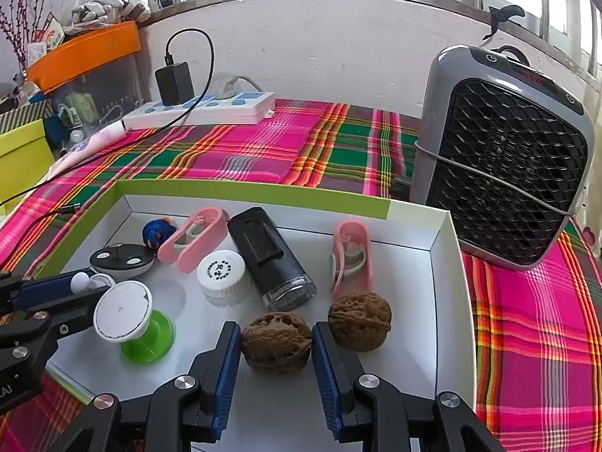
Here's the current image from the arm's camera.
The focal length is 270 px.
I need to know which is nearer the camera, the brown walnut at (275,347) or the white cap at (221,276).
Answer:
The brown walnut.
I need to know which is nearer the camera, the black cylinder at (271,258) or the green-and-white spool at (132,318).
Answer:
The green-and-white spool.
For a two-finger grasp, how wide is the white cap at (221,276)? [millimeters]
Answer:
Around 25 mm.
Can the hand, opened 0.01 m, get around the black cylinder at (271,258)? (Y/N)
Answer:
N.
